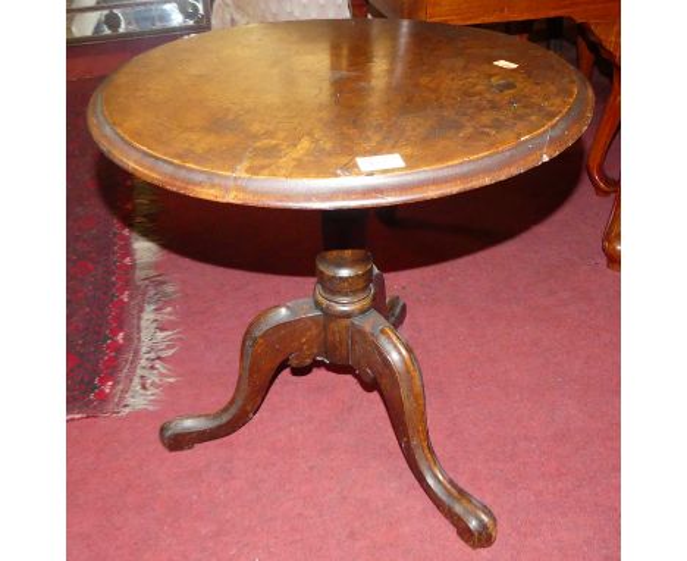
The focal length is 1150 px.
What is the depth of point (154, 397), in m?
1.993
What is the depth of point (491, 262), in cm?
235.0
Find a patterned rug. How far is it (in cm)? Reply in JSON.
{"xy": [110, 279], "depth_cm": 232.9}
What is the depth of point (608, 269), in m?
2.309
